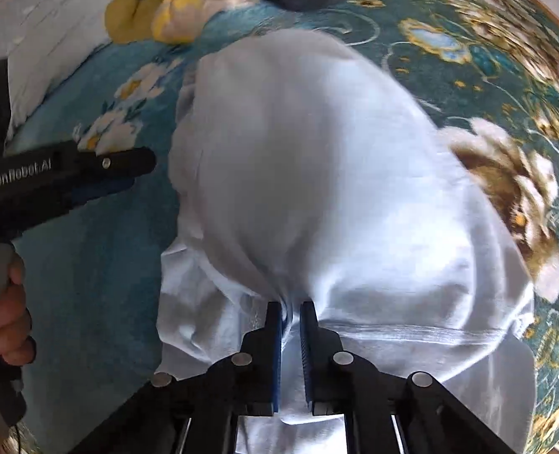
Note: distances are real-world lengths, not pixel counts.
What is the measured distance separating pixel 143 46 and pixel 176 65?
10.5 centimetres

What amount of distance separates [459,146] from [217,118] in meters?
0.165

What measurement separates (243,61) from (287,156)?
83 millimetres

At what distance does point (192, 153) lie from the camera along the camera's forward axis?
0.140 m

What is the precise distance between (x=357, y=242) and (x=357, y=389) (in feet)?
0.210

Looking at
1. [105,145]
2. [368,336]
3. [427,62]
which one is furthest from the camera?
[105,145]

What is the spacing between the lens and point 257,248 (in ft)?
0.401

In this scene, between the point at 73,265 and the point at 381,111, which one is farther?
the point at 73,265

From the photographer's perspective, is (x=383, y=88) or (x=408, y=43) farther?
(x=408, y=43)

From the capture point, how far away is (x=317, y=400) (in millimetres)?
63

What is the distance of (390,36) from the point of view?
18.3 centimetres

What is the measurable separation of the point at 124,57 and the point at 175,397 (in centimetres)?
38.0

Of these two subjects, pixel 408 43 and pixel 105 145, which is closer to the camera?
pixel 408 43

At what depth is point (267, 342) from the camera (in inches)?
3.50

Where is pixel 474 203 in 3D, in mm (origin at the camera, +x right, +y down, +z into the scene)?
(117, -16, 123)

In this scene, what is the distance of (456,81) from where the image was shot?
0.528 ft

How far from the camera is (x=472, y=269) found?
115 millimetres

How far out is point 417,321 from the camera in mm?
110

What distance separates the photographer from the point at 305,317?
102 millimetres

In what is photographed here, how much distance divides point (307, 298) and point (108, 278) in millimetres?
159

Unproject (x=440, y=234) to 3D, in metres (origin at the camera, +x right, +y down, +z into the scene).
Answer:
(0.084, 0.003, 0.115)

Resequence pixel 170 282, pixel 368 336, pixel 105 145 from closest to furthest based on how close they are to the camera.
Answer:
pixel 368 336, pixel 170 282, pixel 105 145

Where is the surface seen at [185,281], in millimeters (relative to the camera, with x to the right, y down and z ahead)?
(-55, 31, 142)
